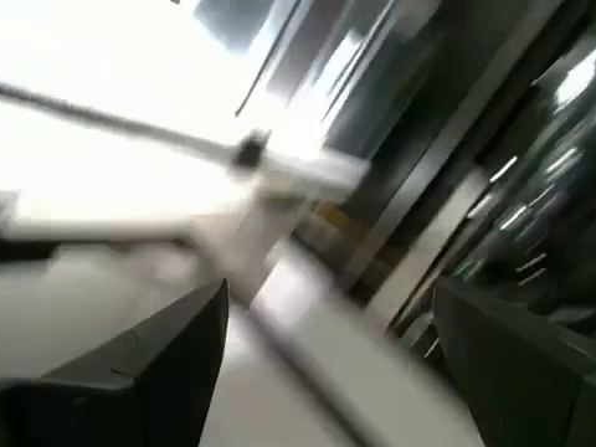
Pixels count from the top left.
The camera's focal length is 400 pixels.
Operator: The spot at (541,395): more than 10cm from the lens or not?
Options: No | Yes
Robot: No
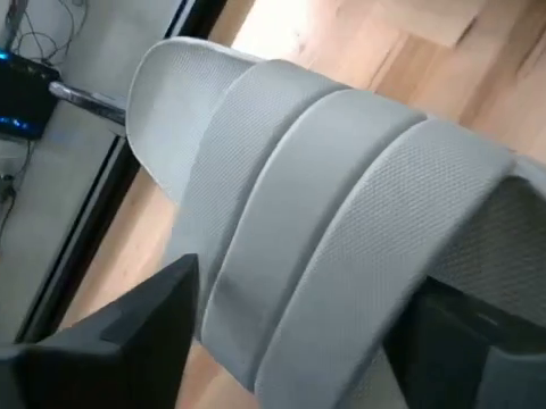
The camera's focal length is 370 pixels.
Operator: The spot at (18,133): more than 100cm from the lens or not?
Options: Yes | No
Robot: Yes
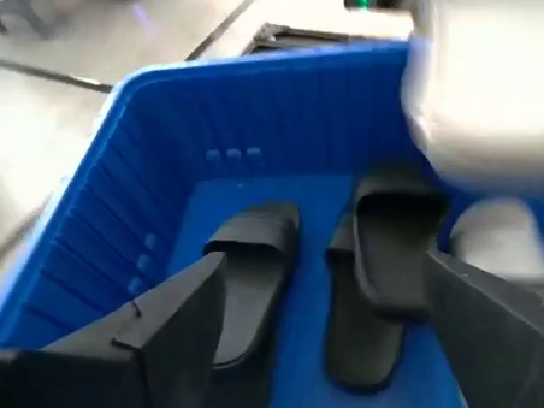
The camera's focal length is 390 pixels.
Operator: The spot at (472,277): more than 20cm from the lens or not?
Options: Yes | No
Robot: No
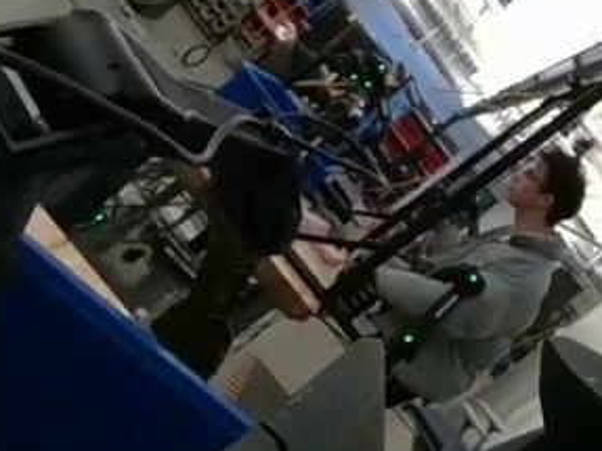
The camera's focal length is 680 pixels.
Operator: The spot at (487,63): more than 1000cm from the lens or not?
Options: No | Yes
Robot: No
